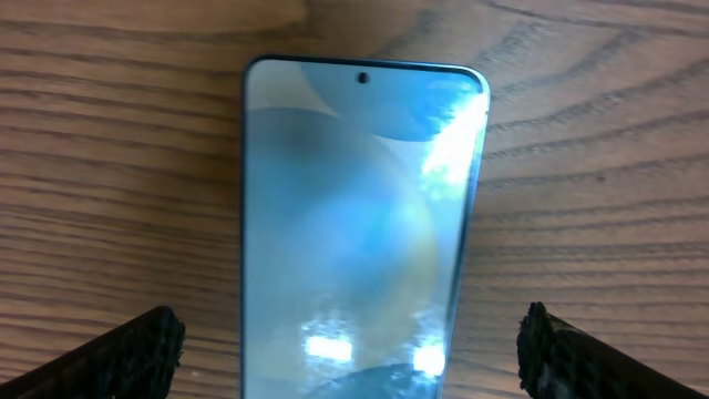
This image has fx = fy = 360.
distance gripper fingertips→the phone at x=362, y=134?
5.6 cm.
